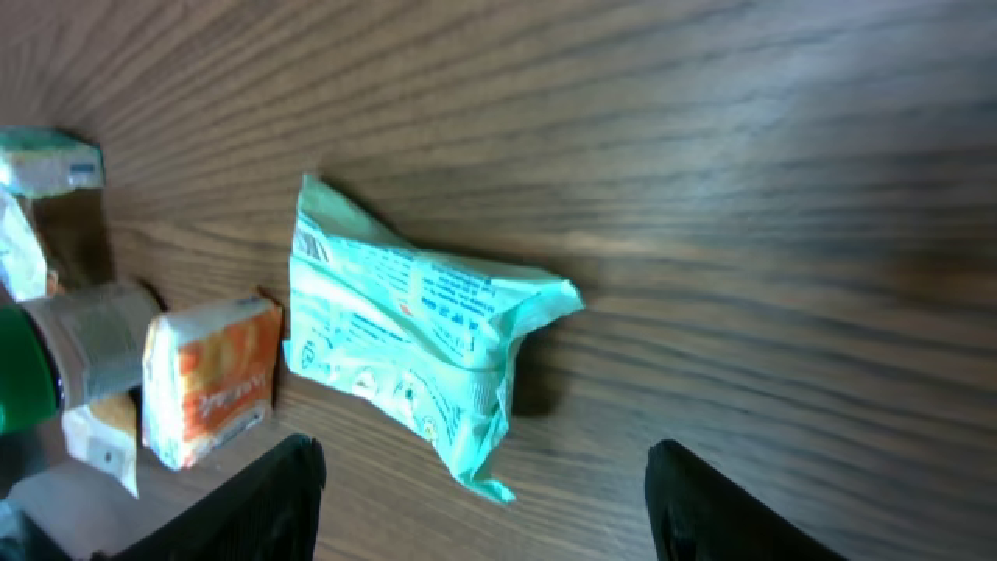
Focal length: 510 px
forward reach from fingertips to the green lid ... 5.3 inches
lateral correction for the green lid ... left
